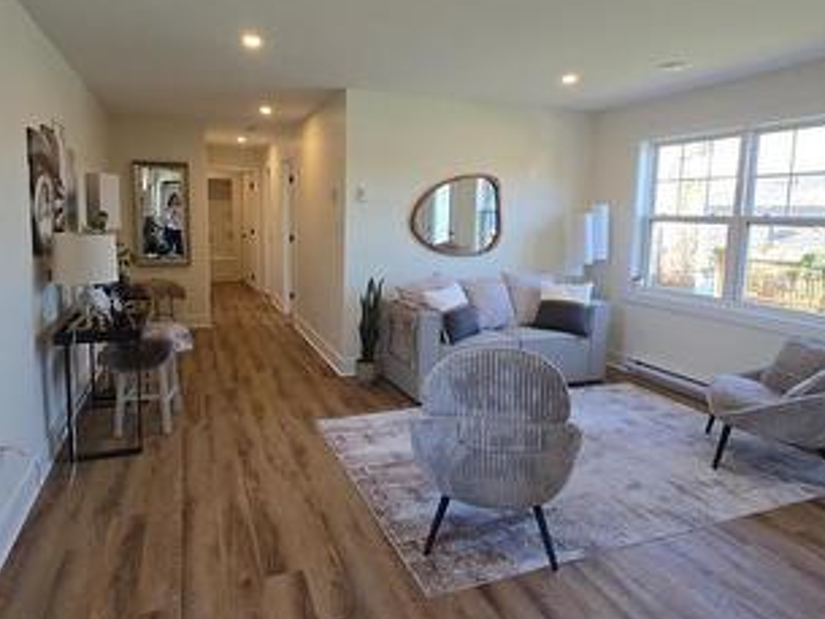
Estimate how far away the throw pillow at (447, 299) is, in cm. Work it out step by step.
Edges: (423, 304), (465, 293)
True size: about 34.3 cm
Size in the image = sqrt((465 - 423)^2 + (304 - 293)^2) = 43 px
Focal length: about 560 px
Depth = focal length * true size / size in the image = 560 * 34.3 / 43 = 446.7 cm
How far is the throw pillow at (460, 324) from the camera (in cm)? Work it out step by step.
Edges: (442, 330), (478, 318)
True size: about 28.9 cm
Size in the image = sqrt((478 - 442)^2 + (330 - 318)^2) = 38 px
Depth = focal length * true size / size in the image = 560 * 28.9 / 38 = 425.9 cm
